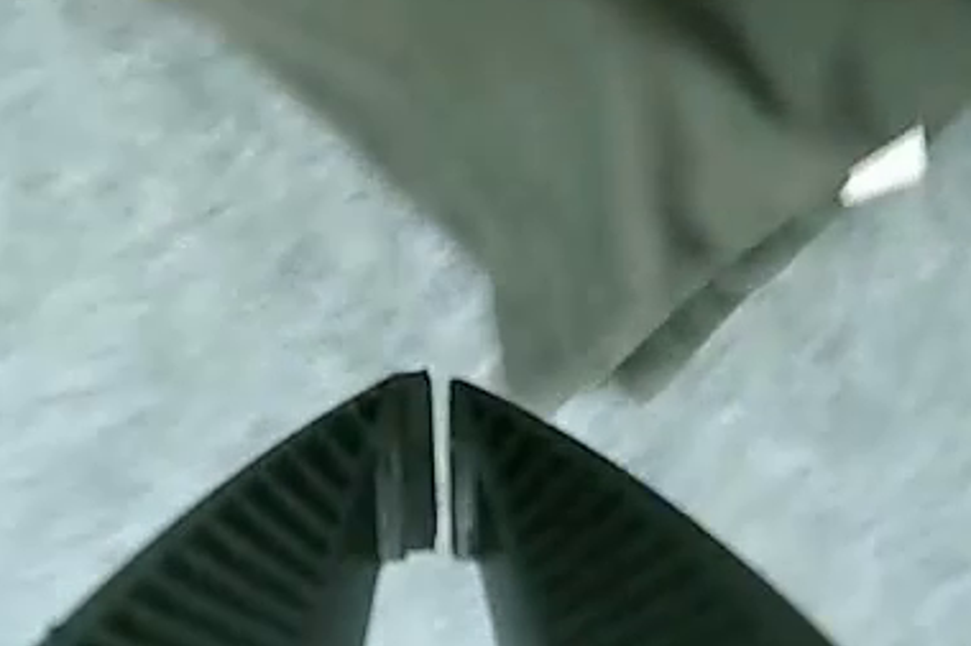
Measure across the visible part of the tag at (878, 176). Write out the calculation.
True size ~ 1.8 cm
Edges: (839, 200), (926, 148)
Apparent size = sqrt((926 - 839)**2 + (200 - 148)**2) = 101 px
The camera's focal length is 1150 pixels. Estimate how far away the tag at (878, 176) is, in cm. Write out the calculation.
Distance from the camera = focal length * true size / apparent size = 1150 * 1.8 / 101 = 20.5 cm
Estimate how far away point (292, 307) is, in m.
0.23
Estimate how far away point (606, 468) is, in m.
0.12
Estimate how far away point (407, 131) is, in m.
0.22
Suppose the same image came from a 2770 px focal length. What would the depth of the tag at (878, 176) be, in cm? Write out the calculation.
Distance from the camera = focal length * true size / apparent size = 2770 * 1.8 / 101 = 49.4 cm
